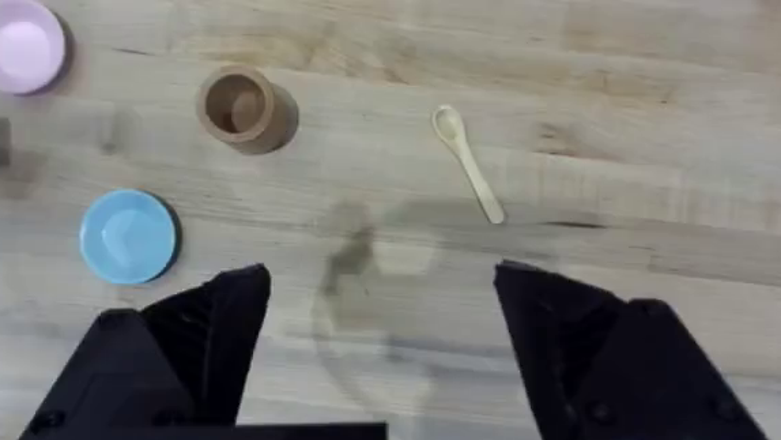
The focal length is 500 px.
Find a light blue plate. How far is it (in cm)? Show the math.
Location: (128, 234)
Edges: (79, 237), (180, 237)
Span in pixels = 180 - 79 = 101 px
Physical span ≈ 8.3 cm
Depth = focal length * physical span / span in pixels = 500 * 8.3 / 101 = 41.1 cm
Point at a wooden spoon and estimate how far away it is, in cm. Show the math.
Location: (467, 162)
Edges: (440, 107), (493, 222)
Span in pixels = sqrt((493 - 440)^2 + (222 - 107)^2) = 127 px
Physical span ≈ 10.8 cm
Depth = focal length * physical span / span in pixels = 500 * 10.8 / 127 = 42.5 cm
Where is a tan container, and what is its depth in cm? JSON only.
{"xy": [240, 105], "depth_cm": 40.9}
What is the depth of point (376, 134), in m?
0.43
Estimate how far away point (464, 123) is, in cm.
42.8
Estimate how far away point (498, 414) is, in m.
0.43
